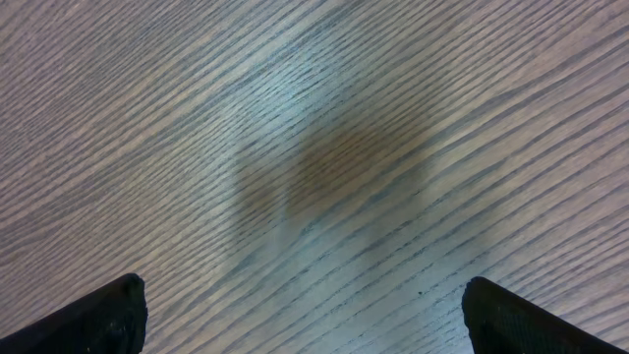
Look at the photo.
The real-world distance between the spot at x=476, y=222 and the spot at x=396, y=39 is approximately 11.0 cm.
The spot at x=148, y=227 sits 19.4 cm from the camera.
The camera sees the spot at x=597, y=333 at a depth of 18.4 cm.
The distance from the camera to the spot at x=427, y=158 minus the distance to the spot at x=469, y=293 comes out to 8.3 cm.
The distance between the lens and the spot at x=476, y=222 is 17.9 cm.
From where the picture was taken, the spot at x=396, y=39 is about 16.7 cm away.
Measured from the camera, the spot at x=269, y=220 is 18.8 cm away.
The vector from the spot at x=269, y=220 to the spot at x=597, y=333 has a length of 20.1 cm.
